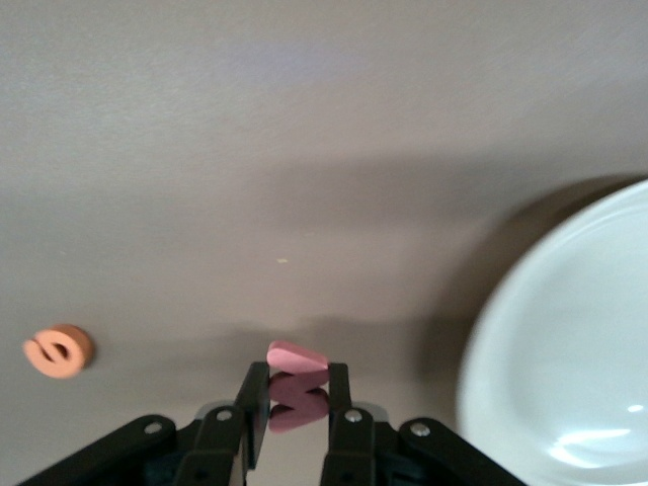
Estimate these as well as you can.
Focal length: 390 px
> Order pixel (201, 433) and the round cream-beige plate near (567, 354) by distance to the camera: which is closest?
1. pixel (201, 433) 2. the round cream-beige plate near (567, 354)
1. pixel (201, 433)
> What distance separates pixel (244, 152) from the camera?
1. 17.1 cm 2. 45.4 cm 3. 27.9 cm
1. 17.1 cm
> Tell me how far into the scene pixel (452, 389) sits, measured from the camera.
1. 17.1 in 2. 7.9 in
2. 7.9 in
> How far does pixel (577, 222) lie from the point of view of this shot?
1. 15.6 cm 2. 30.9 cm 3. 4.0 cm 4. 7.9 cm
1. 15.6 cm
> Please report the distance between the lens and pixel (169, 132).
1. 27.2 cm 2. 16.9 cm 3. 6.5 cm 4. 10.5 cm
2. 16.9 cm
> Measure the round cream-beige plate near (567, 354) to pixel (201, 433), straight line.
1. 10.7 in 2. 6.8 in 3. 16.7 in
2. 6.8 in
